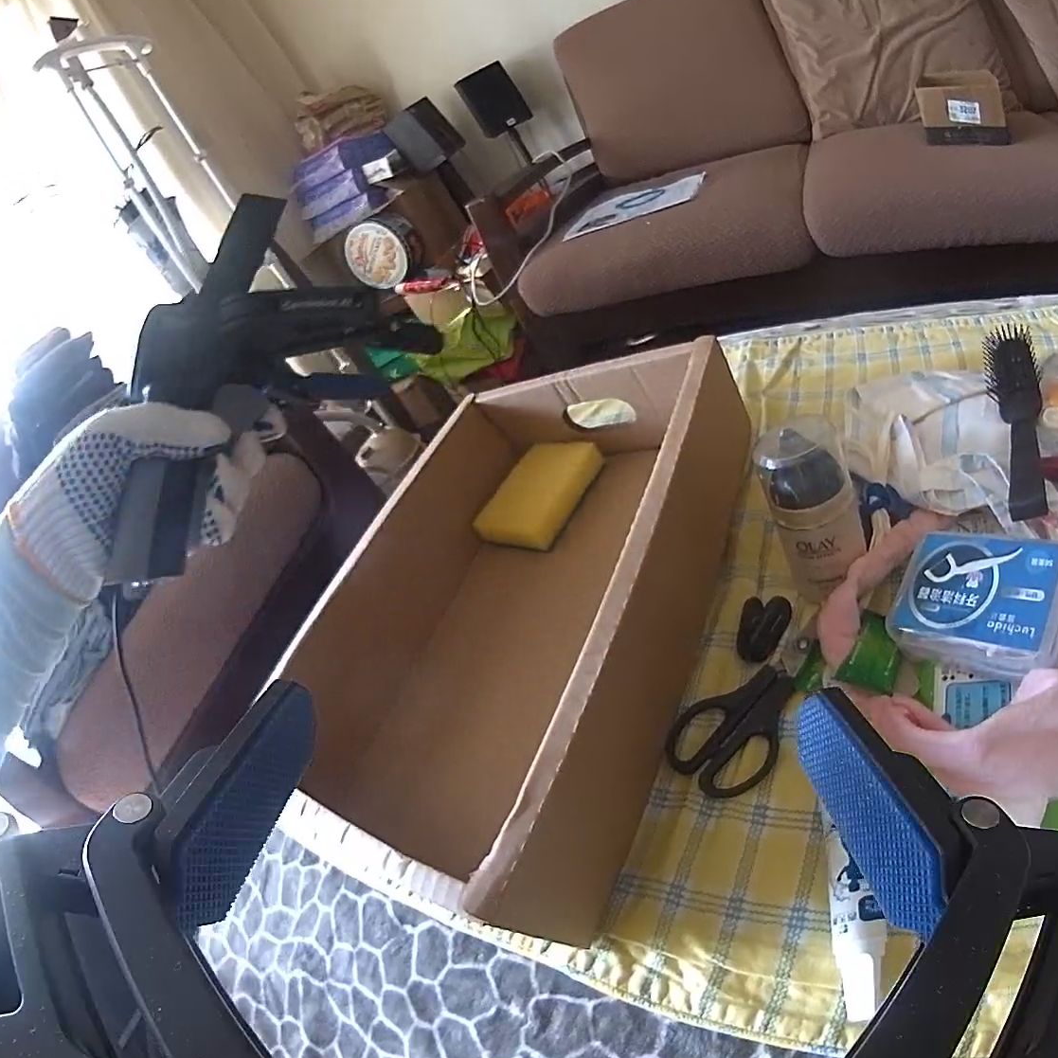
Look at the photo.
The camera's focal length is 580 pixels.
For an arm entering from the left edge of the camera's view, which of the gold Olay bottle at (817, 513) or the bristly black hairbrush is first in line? The gold Olay bottle.
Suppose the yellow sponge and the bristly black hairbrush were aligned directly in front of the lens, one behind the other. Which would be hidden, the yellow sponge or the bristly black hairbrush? The yellow sponge.
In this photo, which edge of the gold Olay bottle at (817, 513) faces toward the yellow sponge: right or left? Left.
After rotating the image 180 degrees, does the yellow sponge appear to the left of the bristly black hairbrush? No.
